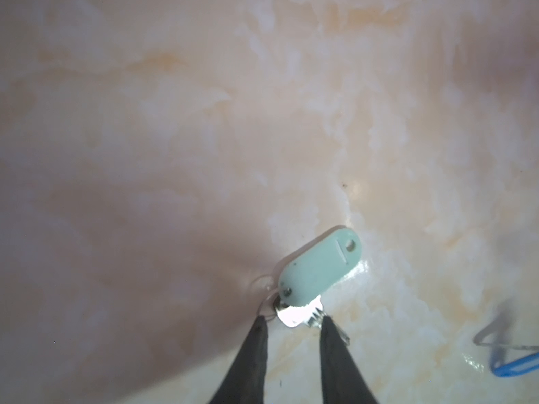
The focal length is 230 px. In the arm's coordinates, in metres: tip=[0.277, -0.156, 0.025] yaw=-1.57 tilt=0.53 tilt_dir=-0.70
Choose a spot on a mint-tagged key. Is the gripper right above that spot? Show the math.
Mint-tagged key: at (315, 272)
Spot straight below the gripper: (280, 306)
Error right in the image ≈ 0.018 m
Error up in the image ≈ 0.014 m
Image right, in the arm's axes = (cos(yaw), sin(yaw)) = (cos(-1.57), sin(-1.57)) = (0.001, -1.000)
Image up, in the arm's axes = (-sin(yaw), cos(yaw)) = (1.000, 0.001)
Move = error right × image right + error up × image up = 0.018 × (0.001, -1.000) + 0.014 × (1.000, 0.001) = (0.014, -0.018) m
Target = tip + move = (0.277, -0.156) + (0.014, -0.018) = (0.291, -0.174) m
Length of the move = √(0.014² + (-0.018)²) = 0.023 m
Lined up (within 0.02 m)? 0.023 ≥ 0.02, so no
